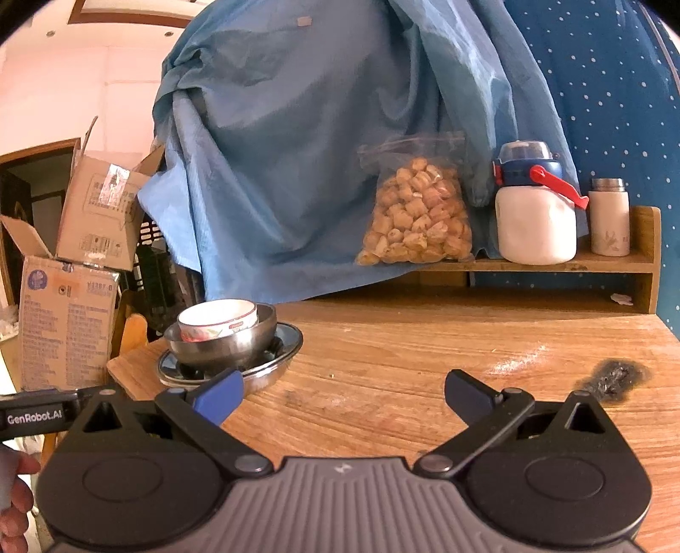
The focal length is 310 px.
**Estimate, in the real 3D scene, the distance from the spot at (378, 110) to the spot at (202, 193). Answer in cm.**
35.0

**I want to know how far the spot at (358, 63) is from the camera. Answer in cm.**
40.7

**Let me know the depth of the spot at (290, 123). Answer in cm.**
47.9

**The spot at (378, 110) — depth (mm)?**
467

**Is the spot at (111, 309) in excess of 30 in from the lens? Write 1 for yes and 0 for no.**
0

